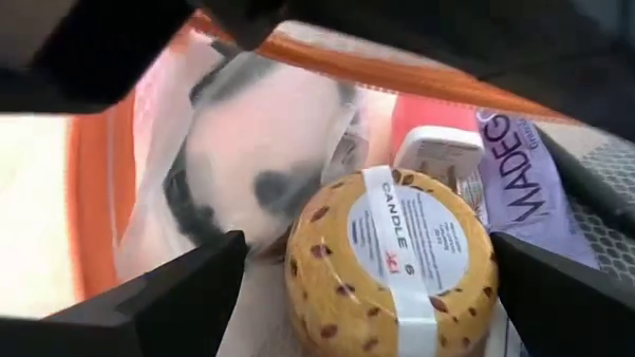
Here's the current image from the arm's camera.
**Calculate the end-effector-frame translation, excluding approach, that aligns the gripper with the black pen at (x=585, y=186).
(1) 9.4 centimetres to the right; 0.8 centimetres up
(2) 9.4 centimetres to the left; 0.8 centimetres up**
1

**What's the approach-axis offset to the black pen at (x=585, y=186) from the fingertips?
(1) 7.2 centimetres
(2) 3.7 centimetres**
2

**From this vantage point, how far off is the yellow roll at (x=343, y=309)?
(1) 15.3 centimetres
(2) 8.2 centimetres
(3) 28.7 centimetres**
2

**Need the left-right offset of the yellow roll wrt the fingertips. Measure in centimetres.**
0.9 centimetres to the left.

